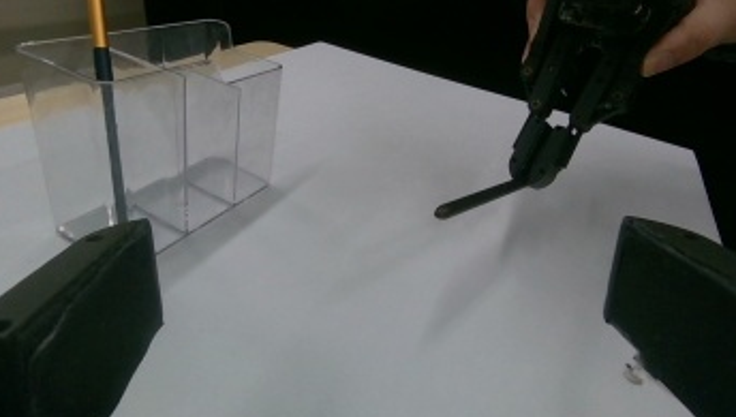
The brush at pixel (101,67) sits 21.7 centimetres from the camera.
Measured point to point, the point at (388,78) and the brush at pixel (101,67) are 41.5 centimetres apart.
Seen from the camera, the point at (274,88) lies at a depth of 28.0 centimetres.
Comparing how far the point at (238,377) and the point at (388,78) are from the camera, the nearer is the point at (238,377).
